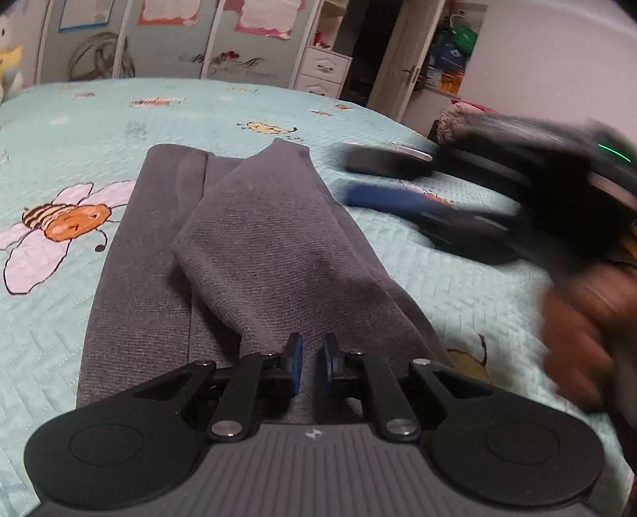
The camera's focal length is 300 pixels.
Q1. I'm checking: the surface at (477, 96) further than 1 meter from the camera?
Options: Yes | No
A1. Yes

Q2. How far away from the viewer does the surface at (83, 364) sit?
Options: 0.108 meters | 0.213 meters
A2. 0.108 meters

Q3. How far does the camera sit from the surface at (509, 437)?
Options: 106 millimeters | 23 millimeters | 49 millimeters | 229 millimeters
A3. 49 millimeters

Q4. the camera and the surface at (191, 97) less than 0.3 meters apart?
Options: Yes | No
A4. No

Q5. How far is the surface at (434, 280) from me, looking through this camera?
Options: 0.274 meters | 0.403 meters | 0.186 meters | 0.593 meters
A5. 0.274 meters

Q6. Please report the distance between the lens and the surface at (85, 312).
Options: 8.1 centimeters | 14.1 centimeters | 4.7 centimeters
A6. 14.1 centimeters

